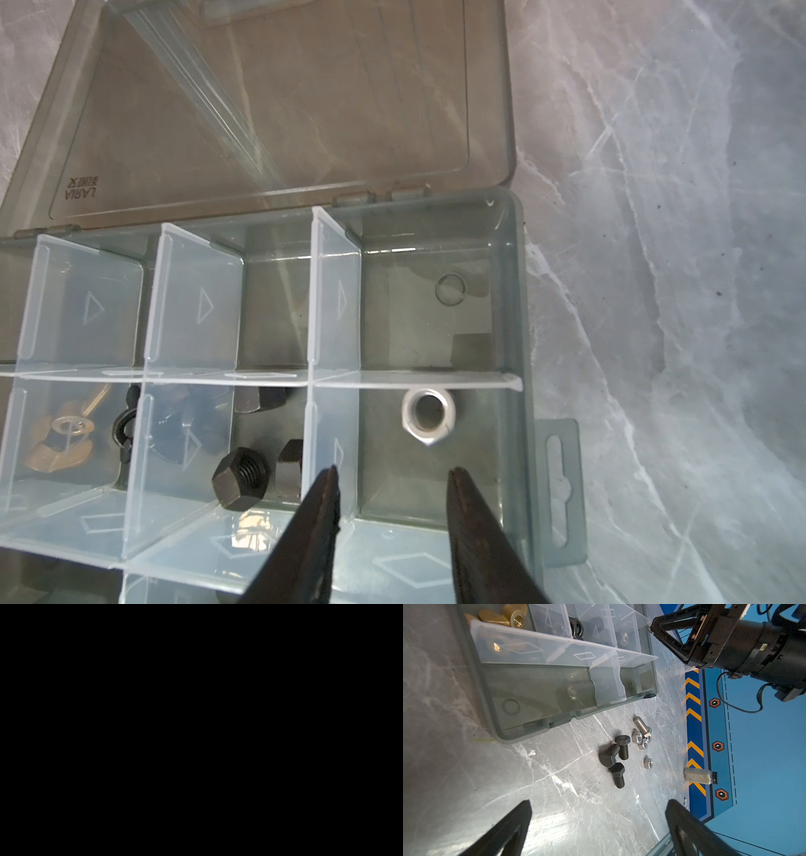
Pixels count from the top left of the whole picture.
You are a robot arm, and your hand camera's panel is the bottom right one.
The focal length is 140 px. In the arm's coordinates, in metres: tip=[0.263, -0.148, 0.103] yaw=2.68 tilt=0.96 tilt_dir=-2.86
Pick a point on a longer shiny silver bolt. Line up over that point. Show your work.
Longer shiny silver bolt: at (641, 725)
Spot straight below the gripper: (537, 784)
Offset right in the image ≈ 0.222 m
Offset up in the image ≈ 0.082 m
Image right, in the arm's axes = (cos(yaw), sin(yaw)) = (cos(2.68), sin(2.68)) = (-0.895, 0.445)
Image up, in the arm's axes = (-sin(yaw), cos(yaw)) = (-0.445, -0.895)
Move = offset right × image right + offset up × image up = 0.222 × (-0.895, 0.445) + 0.082 × (-0.445, -0.895) = (-0.235, 0.025) m
Target = tip + move = (0.263, -0.148) + (-0.235, 0.025) = (0.028, -0.123) m
Length of the move = √((-0.235)² + 0.025²) = 0.236 m
Lined up before moving (within 0.02 m)? 0.236 ≥ 0.02, so no
